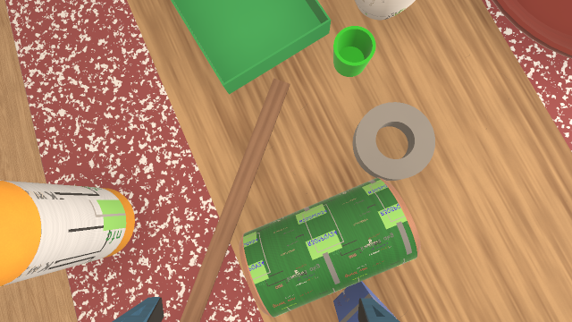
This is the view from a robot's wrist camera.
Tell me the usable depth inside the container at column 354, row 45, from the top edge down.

about 3 cm

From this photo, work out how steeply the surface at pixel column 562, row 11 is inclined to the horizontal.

about 0 deg

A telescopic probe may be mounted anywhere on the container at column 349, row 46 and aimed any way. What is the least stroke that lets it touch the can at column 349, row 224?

about 9 cm

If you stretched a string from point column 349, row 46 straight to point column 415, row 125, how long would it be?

about 9 cm

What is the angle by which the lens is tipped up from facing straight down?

about 8 deg

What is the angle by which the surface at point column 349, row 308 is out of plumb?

about 0 deg

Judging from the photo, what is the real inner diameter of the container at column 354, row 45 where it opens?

about 3 cm

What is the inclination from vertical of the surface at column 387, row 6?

about 8 deg

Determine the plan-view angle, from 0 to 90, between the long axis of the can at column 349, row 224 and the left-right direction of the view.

about 23 deg

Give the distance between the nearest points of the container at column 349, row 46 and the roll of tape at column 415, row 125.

about 4 cm

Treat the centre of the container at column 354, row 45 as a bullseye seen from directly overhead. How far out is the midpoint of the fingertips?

about 18 cm

